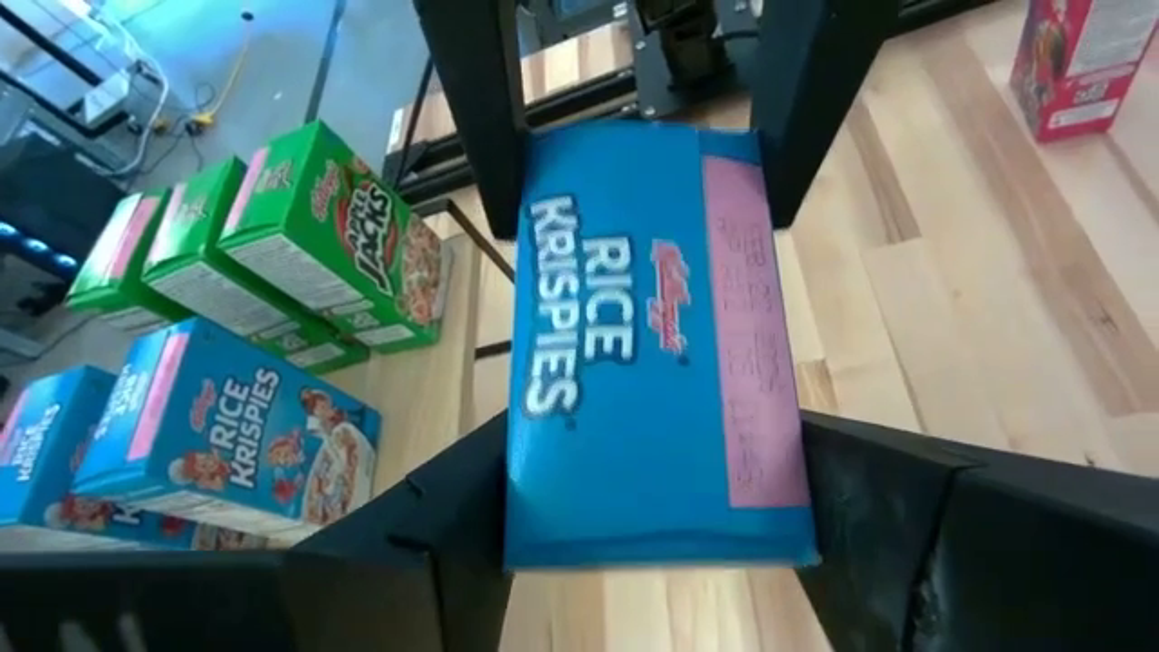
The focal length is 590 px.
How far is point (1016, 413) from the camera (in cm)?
35.0
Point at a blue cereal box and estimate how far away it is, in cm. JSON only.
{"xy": [658, 455], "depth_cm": 8.2}
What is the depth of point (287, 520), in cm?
27.6
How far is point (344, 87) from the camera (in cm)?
273.0
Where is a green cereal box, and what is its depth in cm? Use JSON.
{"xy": [323, 234], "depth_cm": 28.5}
